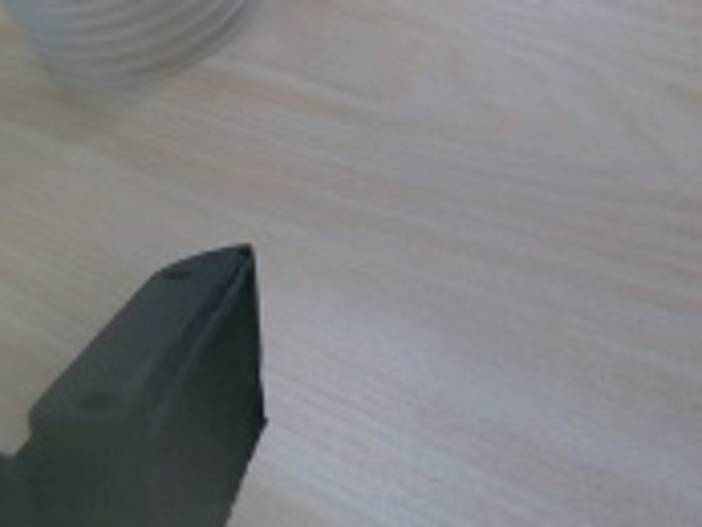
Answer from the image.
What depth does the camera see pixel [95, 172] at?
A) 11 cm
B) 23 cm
B
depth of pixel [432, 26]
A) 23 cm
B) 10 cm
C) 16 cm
A
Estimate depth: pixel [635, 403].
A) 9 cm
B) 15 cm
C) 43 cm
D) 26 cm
B
